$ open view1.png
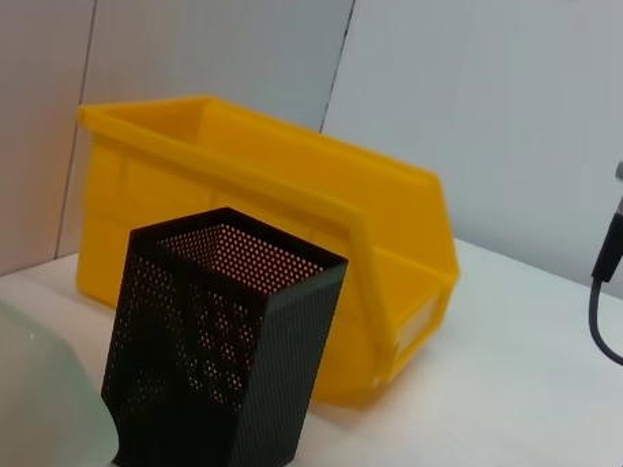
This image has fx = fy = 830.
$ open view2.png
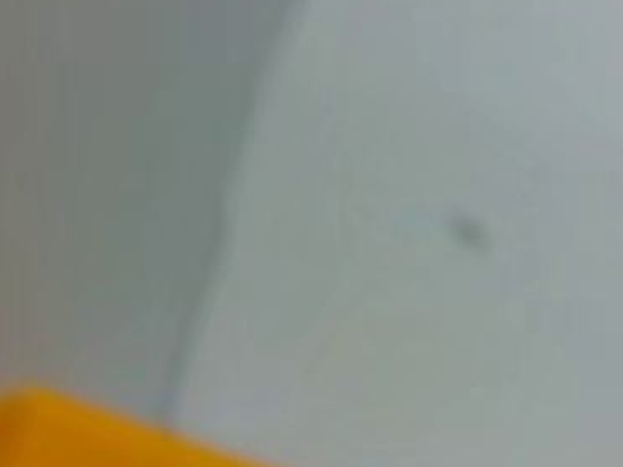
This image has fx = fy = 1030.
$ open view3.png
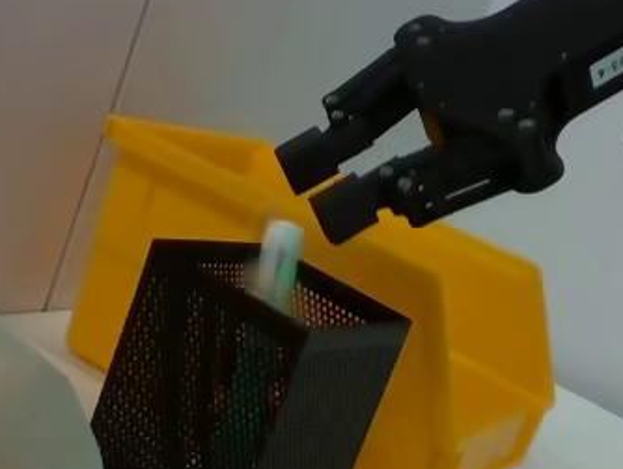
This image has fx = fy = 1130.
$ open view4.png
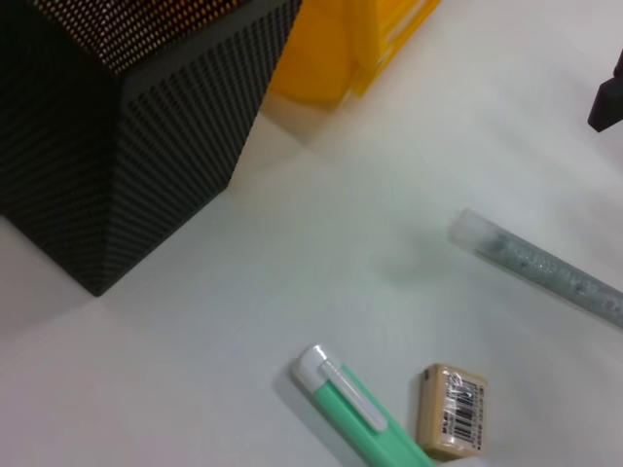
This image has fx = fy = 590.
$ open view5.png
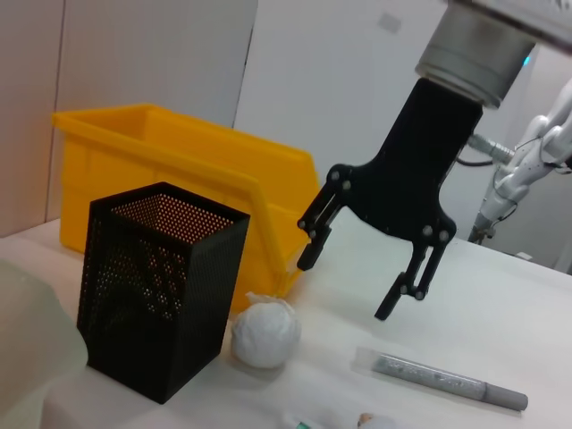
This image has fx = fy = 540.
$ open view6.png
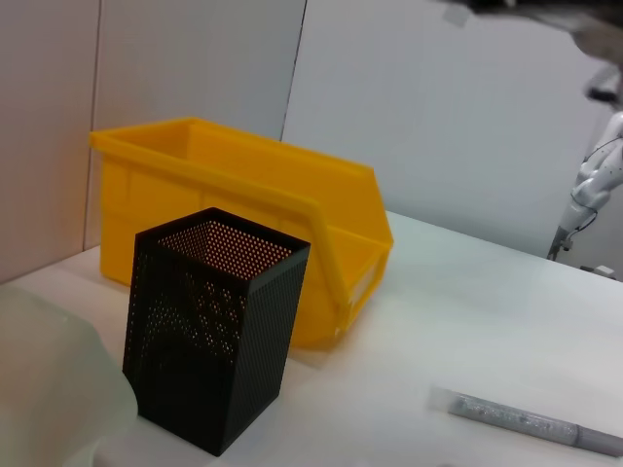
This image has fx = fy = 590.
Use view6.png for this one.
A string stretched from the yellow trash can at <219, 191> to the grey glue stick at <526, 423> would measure 26 cm.
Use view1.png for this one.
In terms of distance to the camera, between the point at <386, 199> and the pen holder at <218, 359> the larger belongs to the point at <386, 199>.
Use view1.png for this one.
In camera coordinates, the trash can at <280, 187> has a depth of 43 cm.
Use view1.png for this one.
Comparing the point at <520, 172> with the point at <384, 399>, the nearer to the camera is the point at <384, 399>.
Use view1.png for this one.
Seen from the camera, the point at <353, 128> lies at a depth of 90 cm.
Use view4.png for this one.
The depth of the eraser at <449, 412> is 21 cm.
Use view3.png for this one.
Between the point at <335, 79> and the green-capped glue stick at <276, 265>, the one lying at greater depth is the point at <335, 79>.
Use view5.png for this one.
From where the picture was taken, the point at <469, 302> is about 58 cm away.
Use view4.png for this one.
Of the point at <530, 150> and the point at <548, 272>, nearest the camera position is the point at <548, 272>.
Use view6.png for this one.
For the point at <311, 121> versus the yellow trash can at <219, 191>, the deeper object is the point at <311, 121>.
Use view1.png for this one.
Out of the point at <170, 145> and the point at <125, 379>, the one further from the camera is the point at <170, 145>.
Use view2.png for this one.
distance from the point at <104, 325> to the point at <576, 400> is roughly 37 cm
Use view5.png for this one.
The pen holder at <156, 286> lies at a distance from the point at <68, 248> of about 22 cm.
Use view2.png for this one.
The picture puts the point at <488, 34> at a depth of 82 cm.
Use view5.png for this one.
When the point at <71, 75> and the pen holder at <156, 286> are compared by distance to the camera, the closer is the pen holder at <156, 286>.
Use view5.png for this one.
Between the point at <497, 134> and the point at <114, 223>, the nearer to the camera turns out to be the point at <114, 223>.
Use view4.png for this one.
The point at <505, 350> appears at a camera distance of 25 cm.
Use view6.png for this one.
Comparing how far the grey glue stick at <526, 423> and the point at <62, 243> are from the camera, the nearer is the grey glue stick at <526, 423>.
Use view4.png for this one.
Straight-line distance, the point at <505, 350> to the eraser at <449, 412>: 5 cm.
